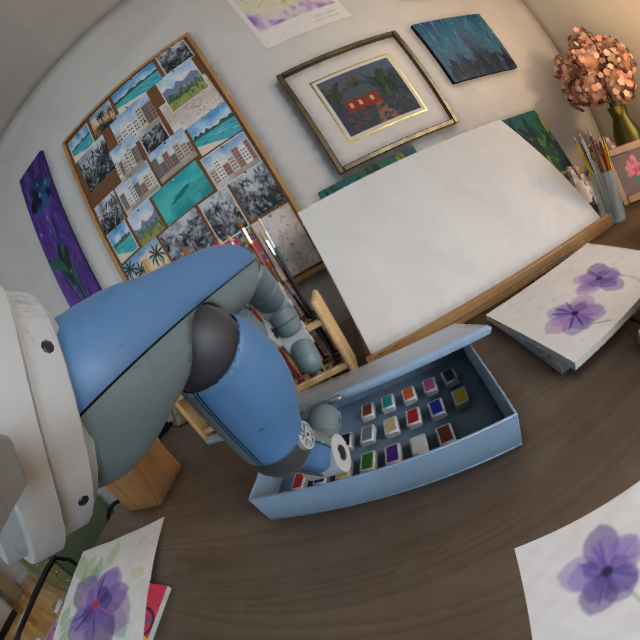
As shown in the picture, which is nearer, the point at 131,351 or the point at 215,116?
the point at 131,351

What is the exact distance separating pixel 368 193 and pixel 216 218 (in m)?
0.469

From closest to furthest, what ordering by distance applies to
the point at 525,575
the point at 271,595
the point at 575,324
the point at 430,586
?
the point at 525,575
the point at 430,586
the point at 271,595
the point at 575,324

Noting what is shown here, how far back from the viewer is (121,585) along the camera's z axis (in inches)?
9.62

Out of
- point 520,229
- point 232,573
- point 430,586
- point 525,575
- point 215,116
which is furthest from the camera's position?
point 215,116

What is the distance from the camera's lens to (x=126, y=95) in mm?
683

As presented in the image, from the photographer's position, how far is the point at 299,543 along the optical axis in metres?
0.258

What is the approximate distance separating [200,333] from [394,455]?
0.273m

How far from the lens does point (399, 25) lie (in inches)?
24.82

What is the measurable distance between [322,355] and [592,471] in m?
0.491

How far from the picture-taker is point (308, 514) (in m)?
0.293

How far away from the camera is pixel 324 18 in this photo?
62.8 cm

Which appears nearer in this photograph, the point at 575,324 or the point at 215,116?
the point at 575,324

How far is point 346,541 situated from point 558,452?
219 mm

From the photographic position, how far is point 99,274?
893mm

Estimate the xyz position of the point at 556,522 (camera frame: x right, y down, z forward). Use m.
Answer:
(0.182, 0.156, 0.139)

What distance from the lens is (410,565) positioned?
18.2 centimetres

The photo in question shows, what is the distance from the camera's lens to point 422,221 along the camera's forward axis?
1.893 ft

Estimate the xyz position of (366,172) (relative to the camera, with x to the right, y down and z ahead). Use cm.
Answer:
(13.5, -42.9, 78.6)

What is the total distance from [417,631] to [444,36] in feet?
4.396

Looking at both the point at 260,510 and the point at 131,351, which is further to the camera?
the point at 260,510

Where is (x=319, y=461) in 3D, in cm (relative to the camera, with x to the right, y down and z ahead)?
(0.0, 8.9, 17.3)

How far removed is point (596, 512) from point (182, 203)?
1074 millimetres
